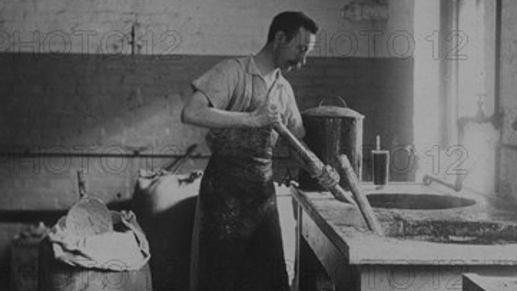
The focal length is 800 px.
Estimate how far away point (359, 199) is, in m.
3.373
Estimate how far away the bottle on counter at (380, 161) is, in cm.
467.2
